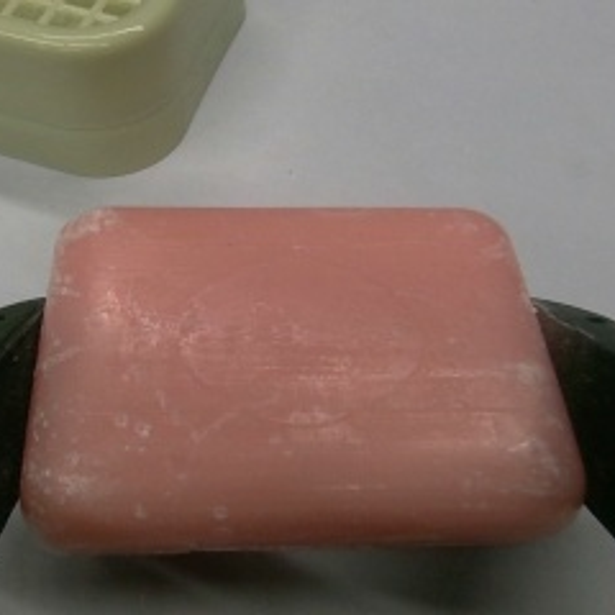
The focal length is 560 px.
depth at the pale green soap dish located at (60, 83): 110 millimeters
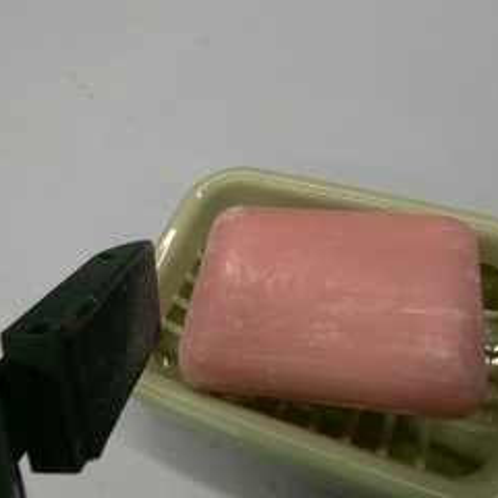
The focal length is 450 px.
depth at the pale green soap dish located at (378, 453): 111 millimeters
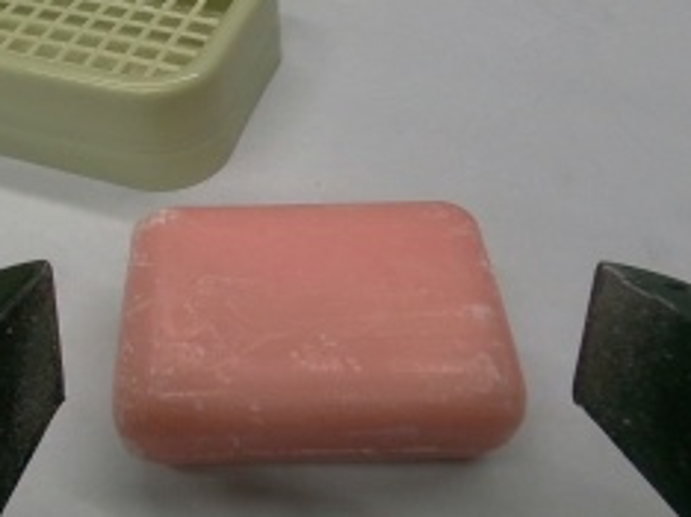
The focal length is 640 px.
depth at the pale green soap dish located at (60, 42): 196 millimeters
